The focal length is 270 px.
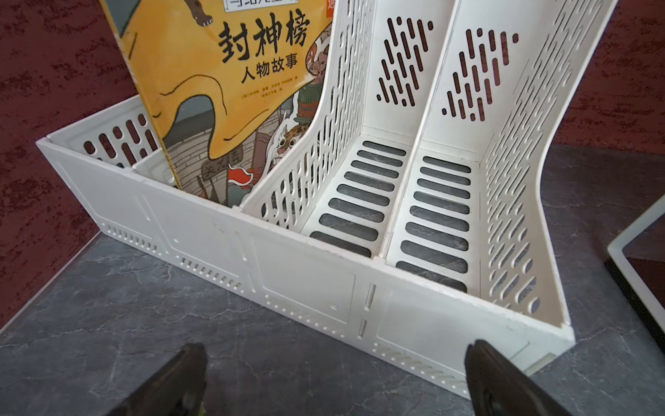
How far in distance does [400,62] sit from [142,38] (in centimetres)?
25.4

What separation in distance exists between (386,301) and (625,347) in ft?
0.65

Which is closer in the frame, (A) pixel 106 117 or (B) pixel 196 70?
(B) pixel 196 70

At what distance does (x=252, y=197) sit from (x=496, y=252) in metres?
0.18

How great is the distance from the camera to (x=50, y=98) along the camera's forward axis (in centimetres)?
24.3

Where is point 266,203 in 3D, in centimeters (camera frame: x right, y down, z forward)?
(-4.3, -0.3, 17.7)

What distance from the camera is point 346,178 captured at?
1.011ft

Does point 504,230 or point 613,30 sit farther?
point 613,30

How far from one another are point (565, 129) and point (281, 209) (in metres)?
0.47

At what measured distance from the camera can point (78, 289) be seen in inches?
8.25

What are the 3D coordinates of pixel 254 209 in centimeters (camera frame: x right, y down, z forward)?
(-4.7, 0.1, 16.3)

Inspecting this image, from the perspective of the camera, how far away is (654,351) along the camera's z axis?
192 mm

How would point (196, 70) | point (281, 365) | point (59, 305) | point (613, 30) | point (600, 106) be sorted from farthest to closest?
point (600, 106)
point (613, 30)
point (59, 305)
point (281, 365)
point (196, 70)

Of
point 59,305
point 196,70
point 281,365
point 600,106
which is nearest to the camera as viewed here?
point 196,70

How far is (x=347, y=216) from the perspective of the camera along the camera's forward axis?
0.873 feet

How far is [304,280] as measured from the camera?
15.8 centimetres

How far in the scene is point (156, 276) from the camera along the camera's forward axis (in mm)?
219

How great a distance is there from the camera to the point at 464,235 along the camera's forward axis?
0.25 metres

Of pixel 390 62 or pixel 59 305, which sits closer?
pixel 59 305

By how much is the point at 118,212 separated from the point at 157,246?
0.117ft

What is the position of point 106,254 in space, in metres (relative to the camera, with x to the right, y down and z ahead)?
(-0.192, 0.036, 0.231)

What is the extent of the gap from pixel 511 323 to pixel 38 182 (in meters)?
0.37

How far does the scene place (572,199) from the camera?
30.4cm
